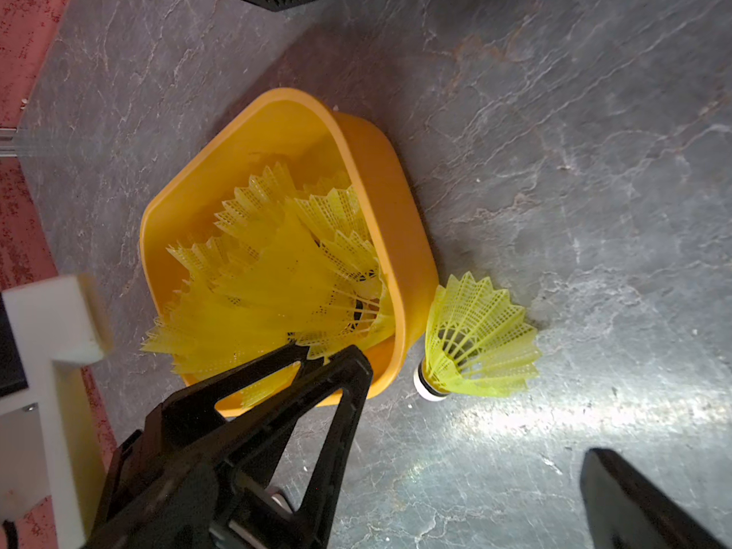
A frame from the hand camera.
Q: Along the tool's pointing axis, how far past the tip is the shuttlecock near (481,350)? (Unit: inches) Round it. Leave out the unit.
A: 4
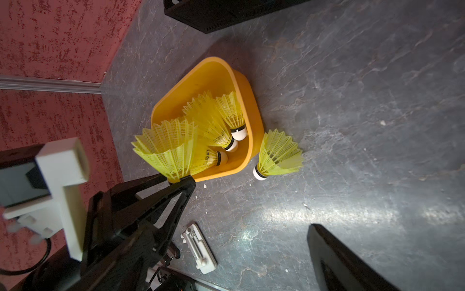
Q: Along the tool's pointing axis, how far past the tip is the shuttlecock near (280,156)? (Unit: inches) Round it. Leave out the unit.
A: 5
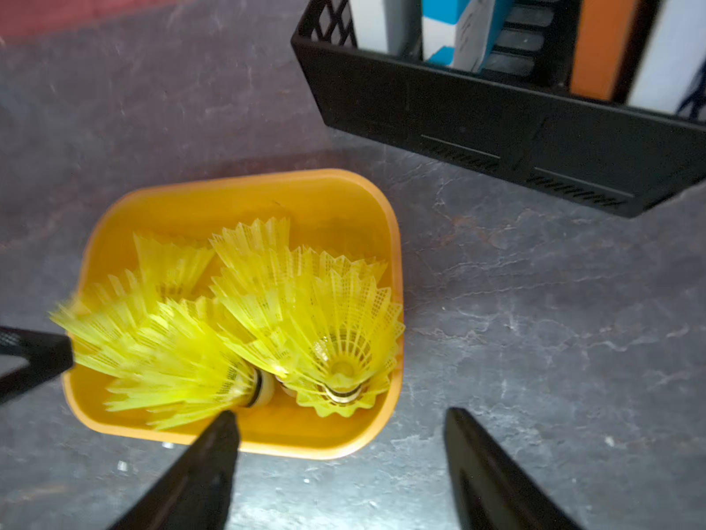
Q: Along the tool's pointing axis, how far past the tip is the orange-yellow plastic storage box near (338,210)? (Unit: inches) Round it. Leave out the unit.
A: 6
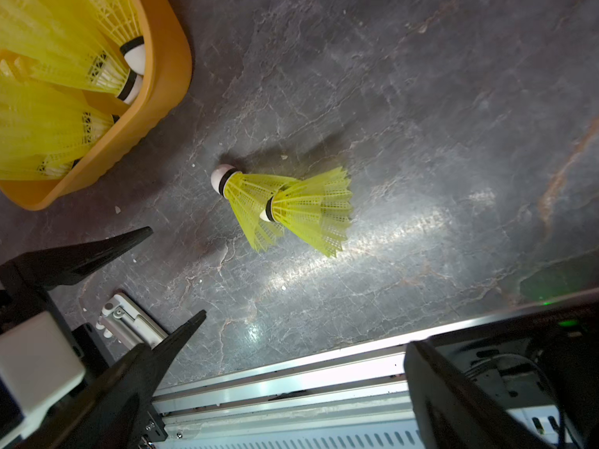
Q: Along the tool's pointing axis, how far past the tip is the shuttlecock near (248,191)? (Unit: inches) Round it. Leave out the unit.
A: 5
